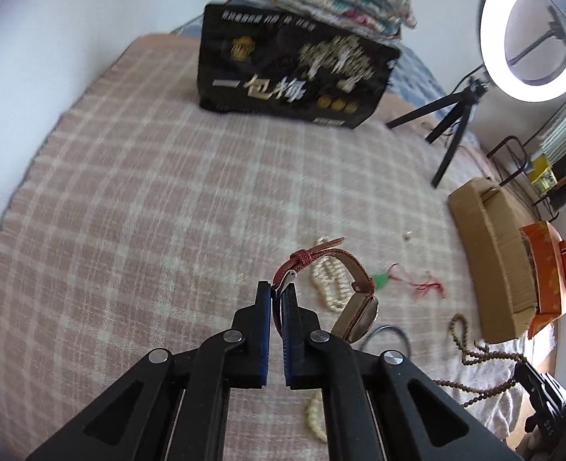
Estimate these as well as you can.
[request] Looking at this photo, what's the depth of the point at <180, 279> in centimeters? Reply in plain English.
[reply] It's 17.9 cm away.
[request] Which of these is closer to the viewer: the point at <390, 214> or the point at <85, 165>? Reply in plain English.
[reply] Looks like the point at <85, 165>.
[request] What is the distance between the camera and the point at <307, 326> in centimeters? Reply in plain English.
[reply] Somewhere near 8.7 cm.
